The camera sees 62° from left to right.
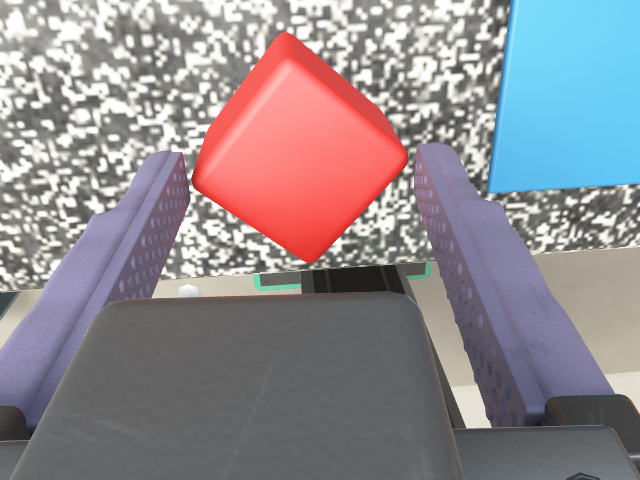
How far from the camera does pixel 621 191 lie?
1.246 feet

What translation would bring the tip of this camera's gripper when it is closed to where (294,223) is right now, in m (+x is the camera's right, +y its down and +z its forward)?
(-0.002, 0.016, 0.003)

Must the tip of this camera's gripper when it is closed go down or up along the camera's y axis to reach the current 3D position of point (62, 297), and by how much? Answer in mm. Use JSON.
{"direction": "down", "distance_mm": 32}

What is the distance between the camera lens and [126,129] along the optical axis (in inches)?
13.04

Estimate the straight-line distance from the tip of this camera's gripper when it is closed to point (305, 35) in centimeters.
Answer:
17.5

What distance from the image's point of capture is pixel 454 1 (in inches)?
12.18

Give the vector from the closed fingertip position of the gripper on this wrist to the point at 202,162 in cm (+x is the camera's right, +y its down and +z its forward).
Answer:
(-2.9, -0.2, -0.6)

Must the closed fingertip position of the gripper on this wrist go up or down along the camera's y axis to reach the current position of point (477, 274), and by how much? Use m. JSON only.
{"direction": "down", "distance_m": 0.028}

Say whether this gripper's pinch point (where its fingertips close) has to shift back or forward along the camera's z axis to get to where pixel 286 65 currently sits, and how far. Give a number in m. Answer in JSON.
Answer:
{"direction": "back", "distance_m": 0.021}

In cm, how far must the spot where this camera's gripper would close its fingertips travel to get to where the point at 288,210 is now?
1.3

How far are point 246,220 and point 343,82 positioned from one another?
0.059 m

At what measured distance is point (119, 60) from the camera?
311 mm

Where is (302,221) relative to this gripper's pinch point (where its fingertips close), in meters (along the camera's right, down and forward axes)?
(0.000, 0.015, 0.003)

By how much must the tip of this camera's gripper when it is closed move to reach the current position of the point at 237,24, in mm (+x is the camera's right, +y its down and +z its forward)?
(-41, -102, 139)

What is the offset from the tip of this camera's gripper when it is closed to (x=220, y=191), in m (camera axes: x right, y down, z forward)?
(-0.024, 0.006, -0.005)

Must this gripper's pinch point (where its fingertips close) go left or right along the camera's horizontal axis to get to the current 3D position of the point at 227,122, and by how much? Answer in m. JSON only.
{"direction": "left", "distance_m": 0.022}

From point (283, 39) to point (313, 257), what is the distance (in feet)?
0.234

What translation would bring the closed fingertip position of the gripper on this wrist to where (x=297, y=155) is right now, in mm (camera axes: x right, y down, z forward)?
(-1, -4, -8)

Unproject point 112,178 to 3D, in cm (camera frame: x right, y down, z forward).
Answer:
(-13.4, -4.0, 34.6)

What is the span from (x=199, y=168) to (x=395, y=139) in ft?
0.198
